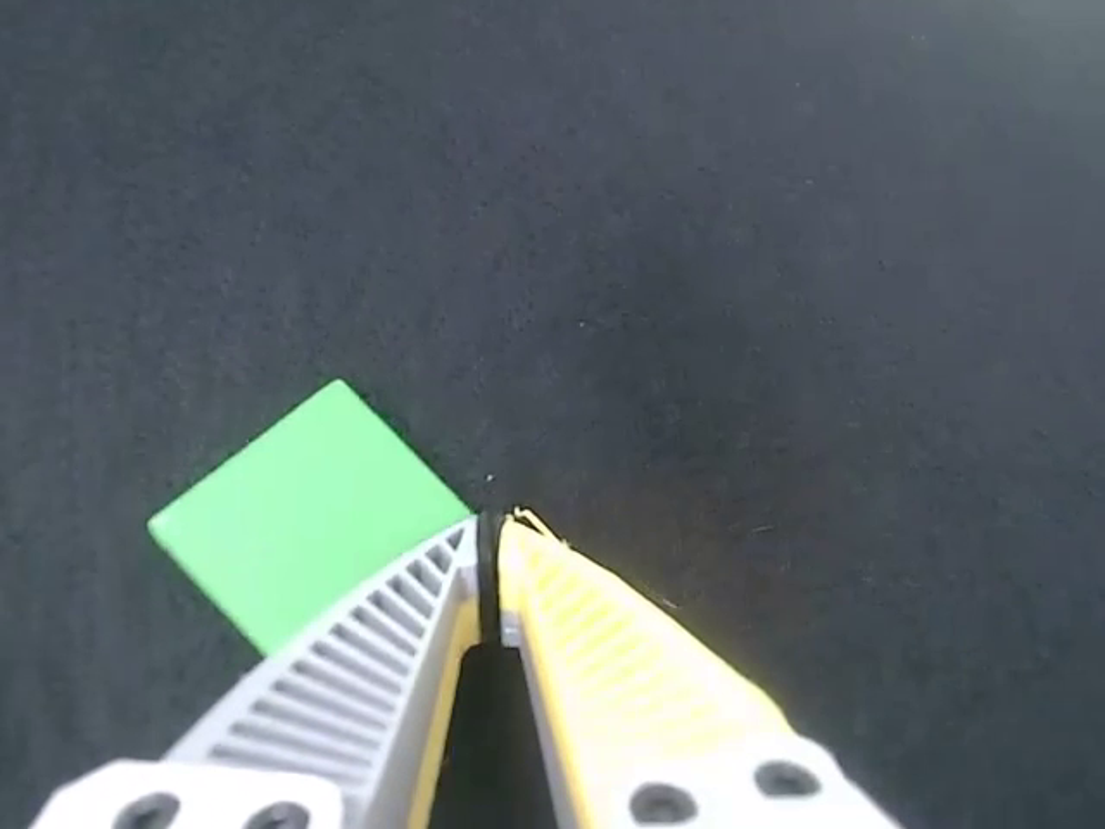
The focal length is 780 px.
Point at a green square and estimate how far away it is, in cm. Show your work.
Position in the image: (328, 496)
Endpoints: (208, 593), (404, 444)
Apparent size = sqrt((404 - 208)^2 + (593 - 444)^2) = 246 px
True size ≈ 3.9 cm
Distance = focal length * true size / apparent size = 780 * 3.9 / 246 = 12.4 cm
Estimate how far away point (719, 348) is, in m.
0.164
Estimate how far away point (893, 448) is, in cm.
16.6
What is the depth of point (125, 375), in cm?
13.3
